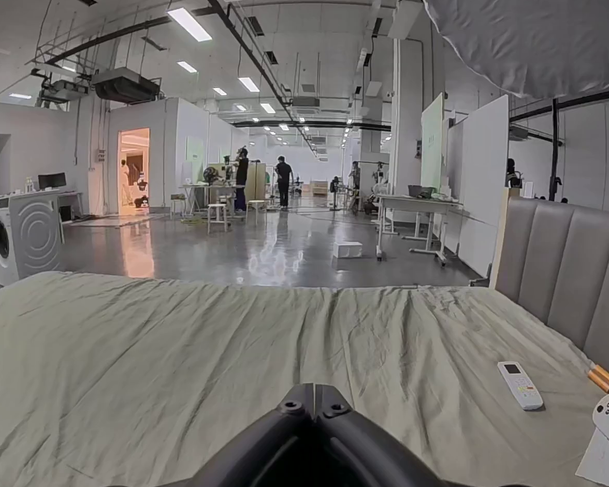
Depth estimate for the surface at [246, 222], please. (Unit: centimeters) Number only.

555

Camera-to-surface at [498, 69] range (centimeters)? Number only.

85

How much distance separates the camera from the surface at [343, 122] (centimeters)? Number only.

698

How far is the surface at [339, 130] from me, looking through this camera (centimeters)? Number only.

689

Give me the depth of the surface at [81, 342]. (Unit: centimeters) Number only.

54

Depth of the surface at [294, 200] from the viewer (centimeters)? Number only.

684

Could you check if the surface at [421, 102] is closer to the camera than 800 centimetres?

Yes

